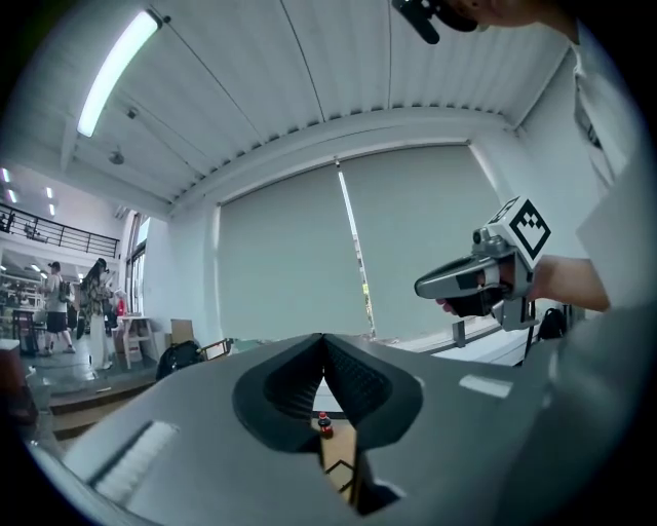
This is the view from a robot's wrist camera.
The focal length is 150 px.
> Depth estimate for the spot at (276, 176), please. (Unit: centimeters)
167.3 centimeters
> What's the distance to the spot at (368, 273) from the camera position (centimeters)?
135.6 centimeters
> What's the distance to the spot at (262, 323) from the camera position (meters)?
1.524 meters
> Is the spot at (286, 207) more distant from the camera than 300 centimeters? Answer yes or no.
no
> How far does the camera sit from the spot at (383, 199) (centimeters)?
141.8 centimeters
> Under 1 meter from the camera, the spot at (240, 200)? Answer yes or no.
no
